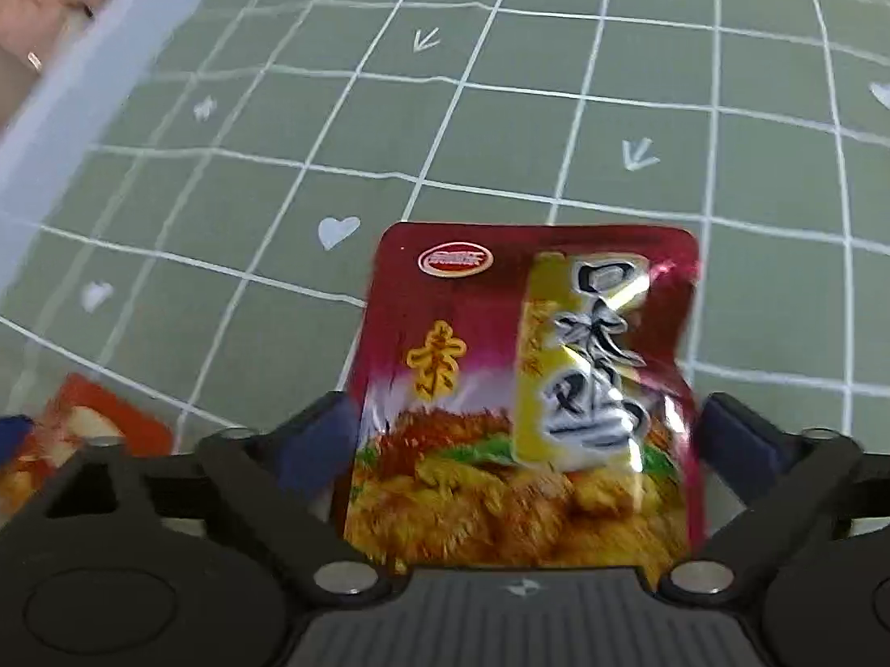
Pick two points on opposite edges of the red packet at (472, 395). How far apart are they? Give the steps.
Physical size ≈ 7.9 cm
Edge pixels: (351, 391), (693, 405)
Apparent size = √((693 - 351)² + (405 - 391)²) = 342 px
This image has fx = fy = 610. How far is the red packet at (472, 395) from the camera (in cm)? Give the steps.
Distance from the camera = focal length × physical size / apparent size = 610 × 7.9 / 342 = 14.1 cm
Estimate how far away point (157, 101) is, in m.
0.254
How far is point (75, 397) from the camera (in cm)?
15.7
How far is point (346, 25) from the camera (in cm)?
26.0
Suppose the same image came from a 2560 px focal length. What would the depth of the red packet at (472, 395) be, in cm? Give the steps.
Distance from the camera = focal length × physical size / apparent size = 2560 × 7.9 / 342 = 59.1 cm
